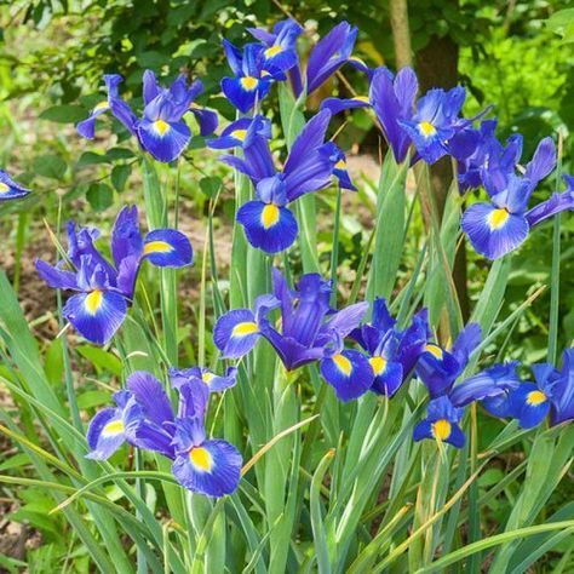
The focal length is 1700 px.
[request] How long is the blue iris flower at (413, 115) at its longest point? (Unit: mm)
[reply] approx. 92 mm
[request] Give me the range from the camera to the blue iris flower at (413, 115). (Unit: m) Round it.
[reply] approx. 1.03 m
